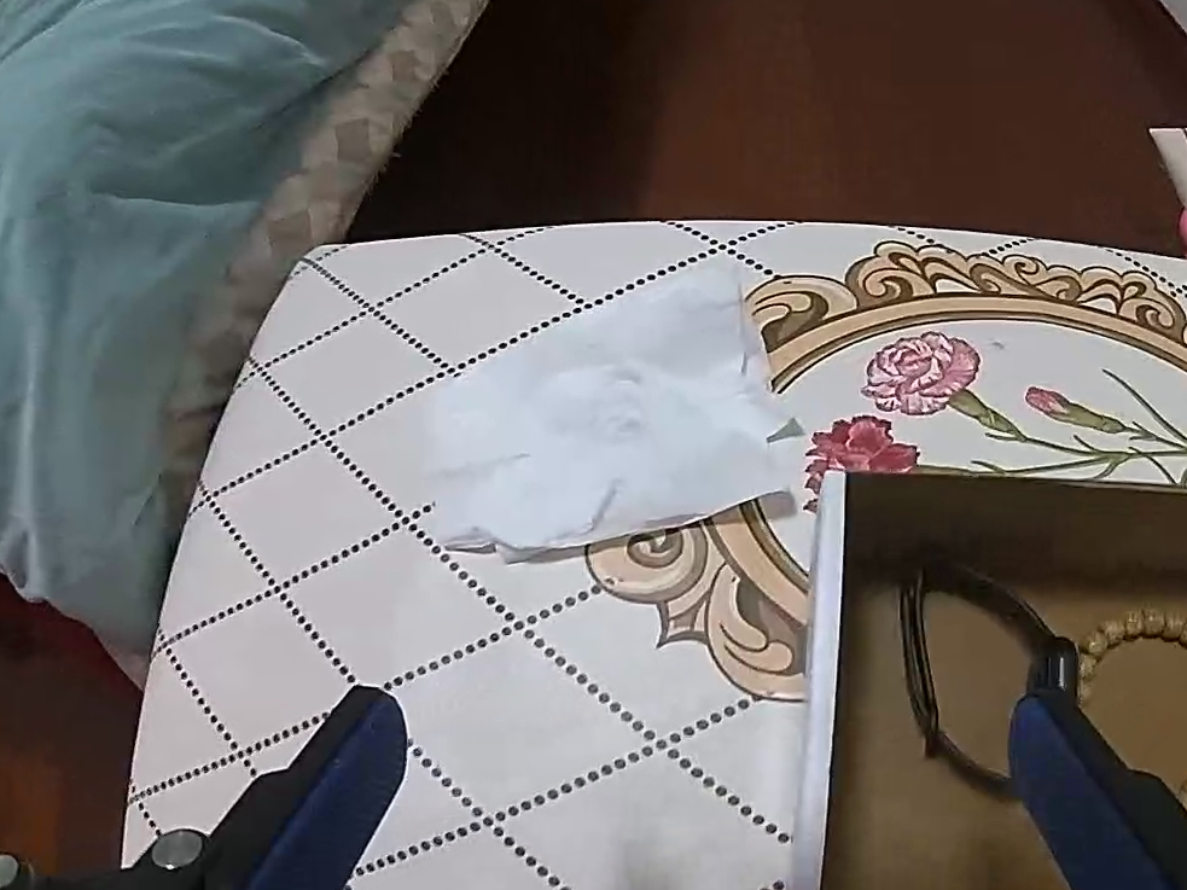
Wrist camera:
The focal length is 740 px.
I want to know how far the cardboard box near (915, 870) is from the white tissue near (634, 417). Roughly is fine.
18cm
Please compare the white tissue near (634, 417) and the cardboard box near (915, 870) and say which is nearer to the camera.
The cardboard box
Please tell me how long the white tissue near (634, 417) is. Roughly is fine.
13cm
